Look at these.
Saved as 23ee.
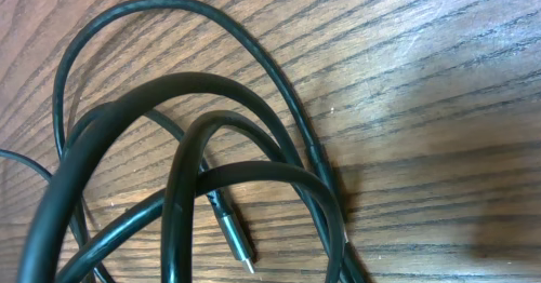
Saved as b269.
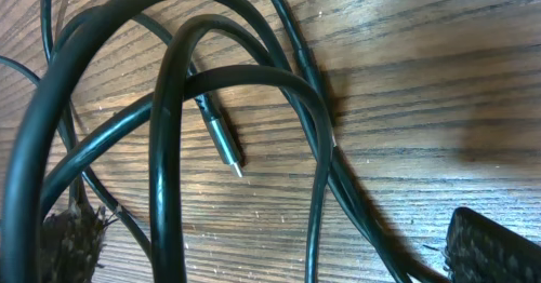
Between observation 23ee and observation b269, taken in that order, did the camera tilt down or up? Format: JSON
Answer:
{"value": "down"}
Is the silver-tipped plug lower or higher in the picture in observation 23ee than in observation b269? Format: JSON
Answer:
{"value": "lower"}
